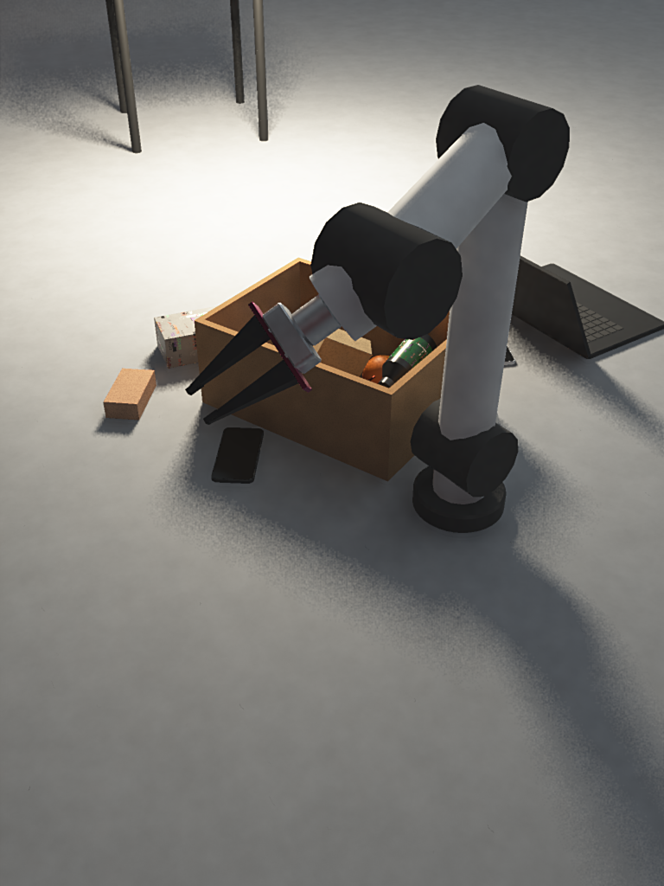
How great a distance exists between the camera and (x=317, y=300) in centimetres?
99.7

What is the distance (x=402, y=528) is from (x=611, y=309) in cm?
82.2

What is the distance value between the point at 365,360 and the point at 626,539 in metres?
0.538

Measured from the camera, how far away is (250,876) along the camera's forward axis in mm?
1003

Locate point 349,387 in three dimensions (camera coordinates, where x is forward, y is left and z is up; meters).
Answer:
(1.478, -0.028, 0.088)

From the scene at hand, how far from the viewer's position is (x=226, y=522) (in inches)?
57.32

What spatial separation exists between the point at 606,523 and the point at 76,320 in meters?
1.147

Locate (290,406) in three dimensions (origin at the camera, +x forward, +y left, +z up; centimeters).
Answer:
(158.3, 7.0, 6.2)

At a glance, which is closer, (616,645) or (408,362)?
(616,645)

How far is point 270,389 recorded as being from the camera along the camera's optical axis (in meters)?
1.009

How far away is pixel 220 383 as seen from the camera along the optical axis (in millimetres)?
1661

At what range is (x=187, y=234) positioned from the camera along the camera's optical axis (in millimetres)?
2302

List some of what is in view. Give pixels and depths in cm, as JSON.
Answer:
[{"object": "laptop", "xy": [561, 316], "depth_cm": 179.0}, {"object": "box", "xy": [344, 352], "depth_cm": 164.6}]

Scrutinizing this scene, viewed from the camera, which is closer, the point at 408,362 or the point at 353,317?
the point at 353,317

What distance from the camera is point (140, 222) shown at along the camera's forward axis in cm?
235.6

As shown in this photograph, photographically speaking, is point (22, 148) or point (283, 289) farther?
point (22, 148)

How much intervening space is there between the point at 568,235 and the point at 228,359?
1498 millimetres

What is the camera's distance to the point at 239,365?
63.23 inches
